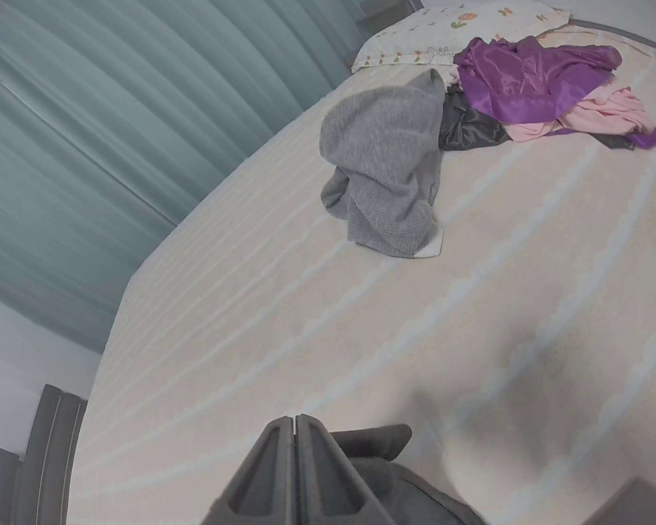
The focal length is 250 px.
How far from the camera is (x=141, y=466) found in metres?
0.248

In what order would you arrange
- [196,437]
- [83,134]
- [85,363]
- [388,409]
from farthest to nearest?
1. [85,363]
2. [83,134]
3. [196,437]
4. [388,409]

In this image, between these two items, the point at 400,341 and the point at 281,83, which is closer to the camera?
the point at 400,341

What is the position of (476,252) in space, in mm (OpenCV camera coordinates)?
(142, -12, 223)

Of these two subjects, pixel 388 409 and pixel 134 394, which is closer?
pixel 388 409

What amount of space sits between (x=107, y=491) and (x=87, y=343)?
2.223 metres

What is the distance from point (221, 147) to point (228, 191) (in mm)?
559

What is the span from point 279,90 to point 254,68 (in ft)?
0.575

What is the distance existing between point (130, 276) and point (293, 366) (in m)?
1.751

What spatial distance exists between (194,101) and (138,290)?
96.0 cm

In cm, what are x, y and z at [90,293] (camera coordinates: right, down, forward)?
(-177.2, 18.3, 132.7)

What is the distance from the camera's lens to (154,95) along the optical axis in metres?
0.917

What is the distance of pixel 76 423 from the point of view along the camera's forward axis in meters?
1.062

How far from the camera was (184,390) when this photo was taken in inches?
12.19

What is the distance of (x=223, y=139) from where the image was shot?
1.177 m

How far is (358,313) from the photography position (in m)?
0.249

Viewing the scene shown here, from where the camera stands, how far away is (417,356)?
7.63 inches

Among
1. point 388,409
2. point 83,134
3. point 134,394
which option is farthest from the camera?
point 83,134

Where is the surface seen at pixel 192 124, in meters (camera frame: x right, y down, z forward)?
(-0.661, -0.733, 1.075)

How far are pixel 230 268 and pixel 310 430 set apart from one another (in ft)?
1.414

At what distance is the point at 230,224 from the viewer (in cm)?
60.5

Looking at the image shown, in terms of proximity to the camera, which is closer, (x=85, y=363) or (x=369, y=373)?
(x=369, y=373)

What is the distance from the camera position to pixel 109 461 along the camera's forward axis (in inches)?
11.44
